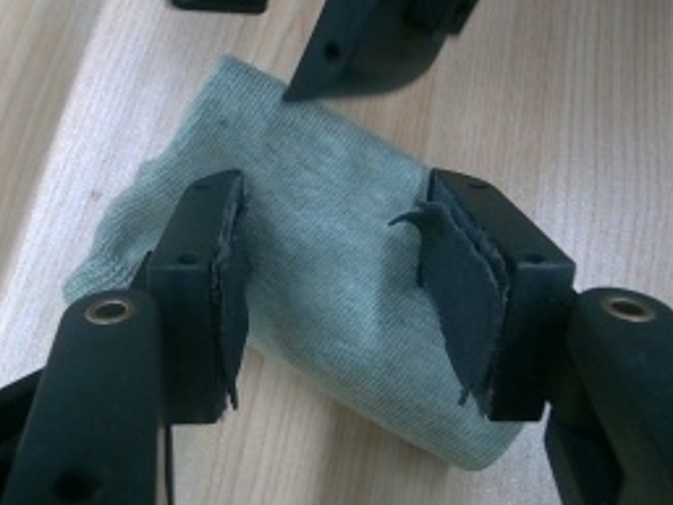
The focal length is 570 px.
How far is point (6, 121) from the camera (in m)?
0.147
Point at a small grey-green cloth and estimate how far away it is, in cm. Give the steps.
Pixel: (344, 320)
Edge pixels: (290, 363), (384, 144)
Apparent size = sqrt((384 - 290)^2 + (363 - 144)^2) = 238 px
Real size ≈ 4.2 cm
Distance = focal length * real size / apparent size = 570 * 4.2 / 238 = 10.1 cm
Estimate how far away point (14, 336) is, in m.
0.128
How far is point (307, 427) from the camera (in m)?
0.118
